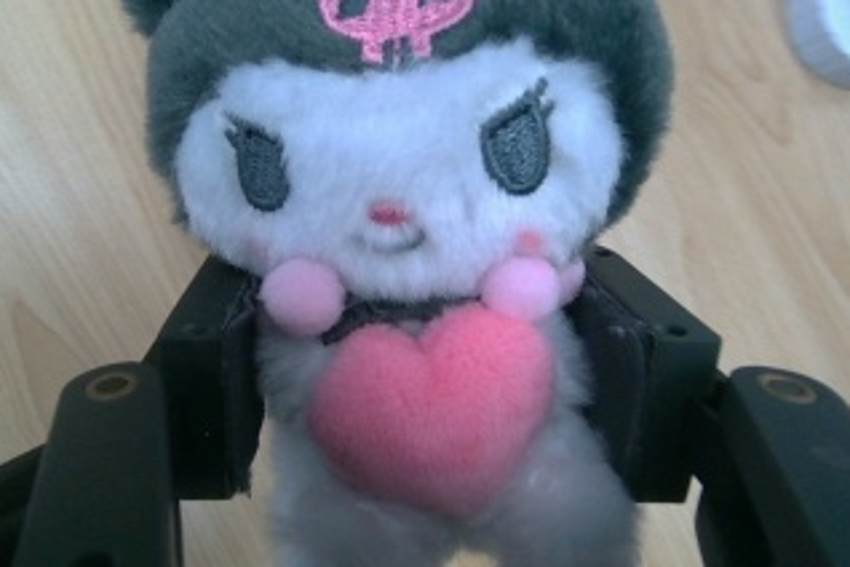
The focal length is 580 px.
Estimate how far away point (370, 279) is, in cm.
7.5
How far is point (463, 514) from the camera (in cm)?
7.0
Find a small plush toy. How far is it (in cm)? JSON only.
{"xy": [410, 73], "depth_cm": 7.0}
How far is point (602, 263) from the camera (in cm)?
9.1
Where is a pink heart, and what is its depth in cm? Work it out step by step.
Location: (431, 402)
Opposite edges: (333, 364), (531, 439)
Apparent size = √((531 − 333)² + (439 − 364)²) = 212 px
Real size ≈ 2.6 cm
Depth = focal length × real size / apparent size = 580 × 2.6 / 212 = 7.1 cm
